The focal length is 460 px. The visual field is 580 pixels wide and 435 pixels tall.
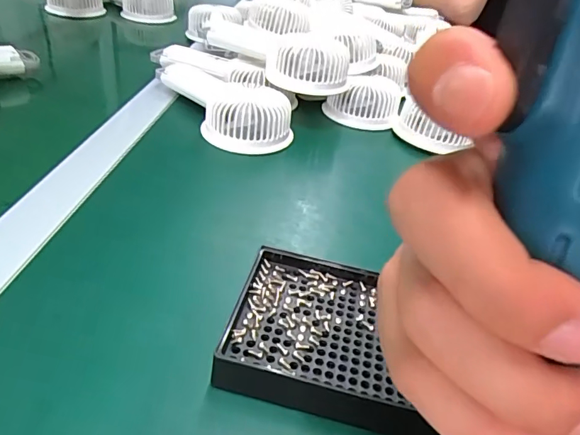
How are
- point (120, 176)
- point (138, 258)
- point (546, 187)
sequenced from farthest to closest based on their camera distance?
1. point (120, 176)
2. point (138, 258)
3. point (546, 187)

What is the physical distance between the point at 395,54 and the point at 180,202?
1.344 feet

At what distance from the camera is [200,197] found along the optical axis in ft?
1.196

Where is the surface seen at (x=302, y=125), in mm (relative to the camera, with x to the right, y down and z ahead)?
(13, -98, 490)

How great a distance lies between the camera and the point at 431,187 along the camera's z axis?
0.329 feet

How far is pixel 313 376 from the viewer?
0.226 meters

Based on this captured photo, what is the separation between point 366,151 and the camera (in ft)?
1.536

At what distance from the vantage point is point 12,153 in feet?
2.853

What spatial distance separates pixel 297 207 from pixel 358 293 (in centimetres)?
11.1

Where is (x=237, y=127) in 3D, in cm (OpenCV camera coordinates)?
(-4.8, -8.3, 42.0)

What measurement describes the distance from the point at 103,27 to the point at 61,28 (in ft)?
0.213

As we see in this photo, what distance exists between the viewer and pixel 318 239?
335 millimetres

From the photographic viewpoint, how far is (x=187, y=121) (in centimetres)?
46.4

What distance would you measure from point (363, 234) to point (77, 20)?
625 mm

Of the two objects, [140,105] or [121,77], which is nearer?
[140,105]

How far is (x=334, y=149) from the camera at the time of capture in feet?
1.505

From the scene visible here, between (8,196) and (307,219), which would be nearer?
(307,219)

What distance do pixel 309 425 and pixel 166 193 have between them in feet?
0.690

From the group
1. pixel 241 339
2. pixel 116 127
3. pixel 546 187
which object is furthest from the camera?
pixel 116 127

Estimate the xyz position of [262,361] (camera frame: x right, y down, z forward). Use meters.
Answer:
(-0.014, 0.072, 0.229)

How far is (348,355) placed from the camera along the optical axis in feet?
0.785

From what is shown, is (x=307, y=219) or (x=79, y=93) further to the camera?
(x=79, y=93)

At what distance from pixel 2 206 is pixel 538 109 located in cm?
101.5
